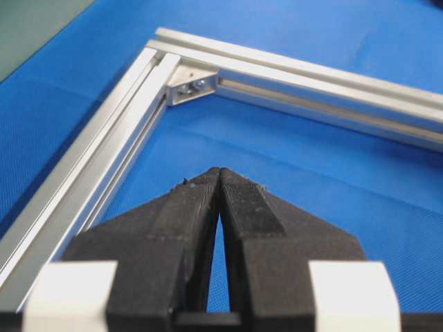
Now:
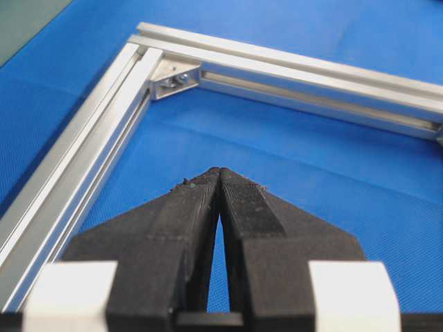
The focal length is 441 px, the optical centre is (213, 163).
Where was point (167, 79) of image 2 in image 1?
[184, 85]
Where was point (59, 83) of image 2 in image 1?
[76, 86]
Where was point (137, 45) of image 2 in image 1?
[155, 51]
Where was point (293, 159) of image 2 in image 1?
[308, 169]
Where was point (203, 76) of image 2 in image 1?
[219, 83]
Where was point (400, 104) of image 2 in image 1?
[419, 117]
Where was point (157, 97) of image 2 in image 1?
[173, 102]
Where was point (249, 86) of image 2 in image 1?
[266, 95]
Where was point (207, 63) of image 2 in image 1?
[224, 71]
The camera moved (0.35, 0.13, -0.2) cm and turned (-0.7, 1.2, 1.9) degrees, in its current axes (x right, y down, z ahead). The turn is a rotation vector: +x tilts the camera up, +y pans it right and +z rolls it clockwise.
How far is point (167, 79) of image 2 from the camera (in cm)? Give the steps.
Match in image 1: (184, 85)
Lens distortion: small
Corrected for the turn = (184, 85) rotated by (0.7, -1.2, -1.9) degrees = (172, 80)
Disparity in x = 172 - 167 = 5 px, too small to triangulate
Depth ≈ 32.1 cm
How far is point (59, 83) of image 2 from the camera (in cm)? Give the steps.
Match in image 1: (76, 86)
Lens distortion: small
Corrected for the turn = (76, 86) rotated by (0.7, -1.2, -1.9) degrees = (63, 85)
Disparity in x = 63 - 59 = 4 px, too small to triangulate
Depth ≈ 33.5 cm
